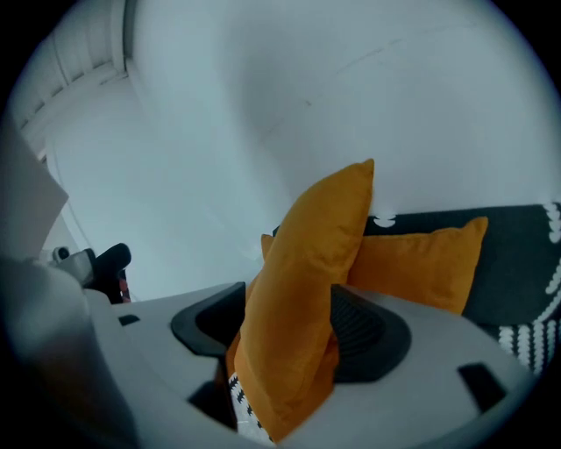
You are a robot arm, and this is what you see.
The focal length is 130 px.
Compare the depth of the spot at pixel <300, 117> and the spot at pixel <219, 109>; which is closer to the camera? The spot at pixel <300, 117>
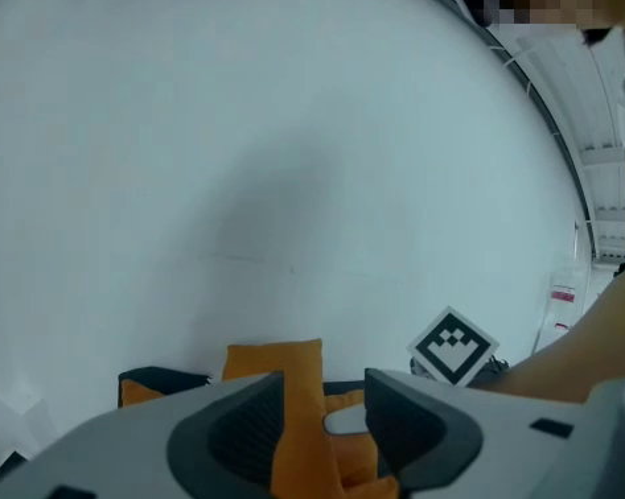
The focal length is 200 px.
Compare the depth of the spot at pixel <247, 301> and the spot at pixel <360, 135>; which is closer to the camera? The spot at pixel <247, 301>
